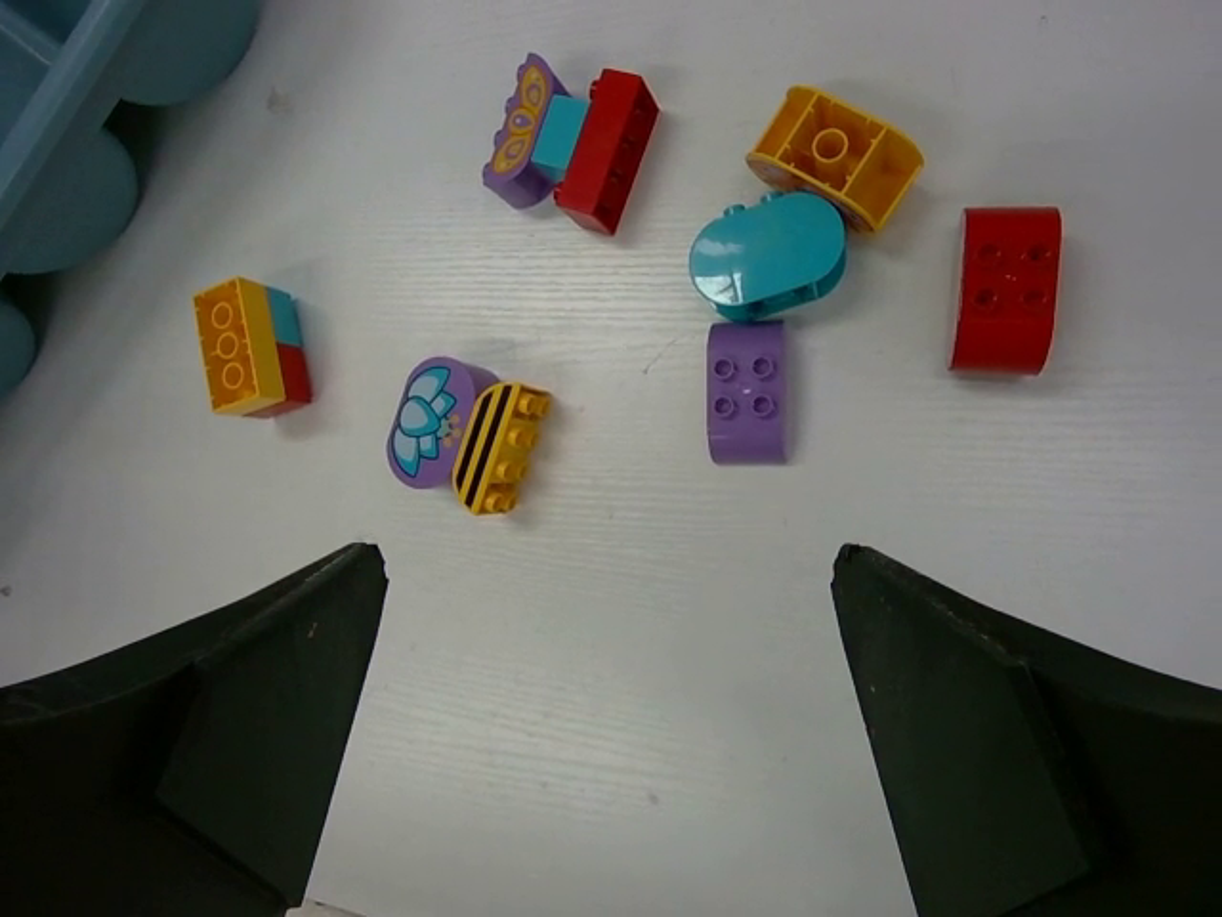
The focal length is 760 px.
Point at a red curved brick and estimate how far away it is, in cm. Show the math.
Location: (1007, 289)
Endpoints: (999, 373), (1016, 210)
Size in pixels = sqrt((1016 - 999)**2 + (373 - 210)**2) = 164 px
Actual size ~ 5.9 cm
Depth = focal length * actual size / size in pixels = 760 * 5.9 / 164 = 27.3 cm
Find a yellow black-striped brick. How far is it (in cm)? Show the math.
Location: (503, 446)
Endpoints: (475, 512), (520, 382)
Size in pixels = sqrt((520 - 475)**2 + (512 - 382)**2) = 138 px
Actual size ~ 6.2 cm
Depth = focal length * actual size / size in pixels = 760 * 6.2 / 138 = 34.1 cm
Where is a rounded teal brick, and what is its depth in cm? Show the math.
Location: (768, 256)
Endpoints: (692, 282), (844, 231)
Size in pixels = sqrt((844 - 692)**2 + (282 - 231)**2) = 160 px
Actual size ~ 6.2 cm
Depth = focal length * actual size / size in pixels = 760 * 6.2 / 160 = 29.4 cm
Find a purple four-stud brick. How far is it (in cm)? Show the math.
Location: (751, 394)
Endpoints: (744, 324), (749, 464)
Size in pixels = sqrt((749 - 744)**2 + (464 - 324)**2) = 140 px
Actual size ~ 5.9 cm
Depth = focal length * actual size / size in pixels = 760 * 5.9 / 140 = 32.0 cm
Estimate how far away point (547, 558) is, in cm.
36.0
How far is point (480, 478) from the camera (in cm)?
33.9
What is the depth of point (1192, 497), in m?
0.278
